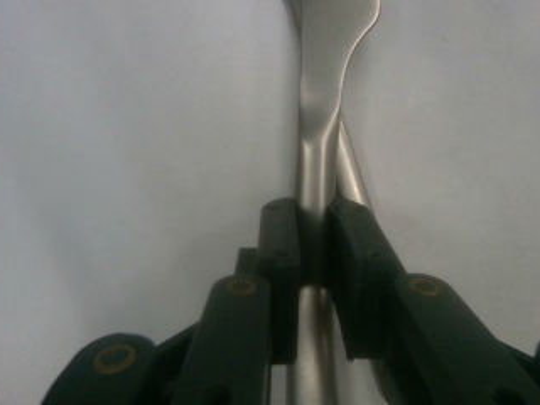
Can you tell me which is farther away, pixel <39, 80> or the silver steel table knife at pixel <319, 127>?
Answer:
pixel <39, 80>
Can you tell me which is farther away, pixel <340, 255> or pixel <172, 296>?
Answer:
pixel <172, 296>
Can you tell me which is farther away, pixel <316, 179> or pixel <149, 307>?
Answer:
pixel <149, 307>
